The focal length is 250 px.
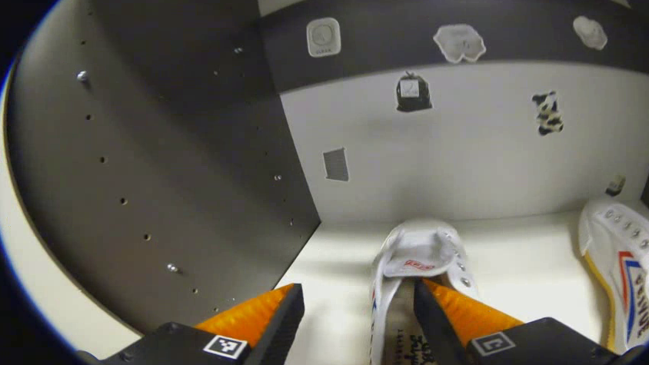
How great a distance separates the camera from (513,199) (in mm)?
214

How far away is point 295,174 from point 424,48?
0.20 meters

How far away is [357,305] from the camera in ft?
0.67

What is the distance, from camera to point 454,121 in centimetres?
19.9

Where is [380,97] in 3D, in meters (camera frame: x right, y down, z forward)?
(0.051, -0.090, 0.214)

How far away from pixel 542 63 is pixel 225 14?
0.985 feet

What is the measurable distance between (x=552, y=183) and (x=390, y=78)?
8.65 inches

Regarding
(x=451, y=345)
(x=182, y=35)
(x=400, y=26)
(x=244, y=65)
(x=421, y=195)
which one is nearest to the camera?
(x=451, y=345)

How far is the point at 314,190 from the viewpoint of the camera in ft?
1.01

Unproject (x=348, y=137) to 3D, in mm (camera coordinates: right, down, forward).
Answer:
(25, -53, 250)

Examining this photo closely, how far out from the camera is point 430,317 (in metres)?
0.10

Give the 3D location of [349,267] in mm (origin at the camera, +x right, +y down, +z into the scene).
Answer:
(25, 106, 255)

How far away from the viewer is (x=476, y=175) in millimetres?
218

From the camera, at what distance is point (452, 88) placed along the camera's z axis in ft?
0.60

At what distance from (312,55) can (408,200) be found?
206 mm

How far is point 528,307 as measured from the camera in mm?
130

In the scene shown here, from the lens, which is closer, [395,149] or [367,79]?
[367,79]

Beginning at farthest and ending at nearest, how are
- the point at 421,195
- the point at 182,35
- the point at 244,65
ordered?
the point at 421,195 → the point at 244,65 → the point at 182,35

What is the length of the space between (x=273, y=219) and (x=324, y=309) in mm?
114

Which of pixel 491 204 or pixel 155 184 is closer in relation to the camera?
pixel 155 184

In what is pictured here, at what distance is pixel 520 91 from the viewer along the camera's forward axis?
0.505 feet

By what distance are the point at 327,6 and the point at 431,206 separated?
0.27 m
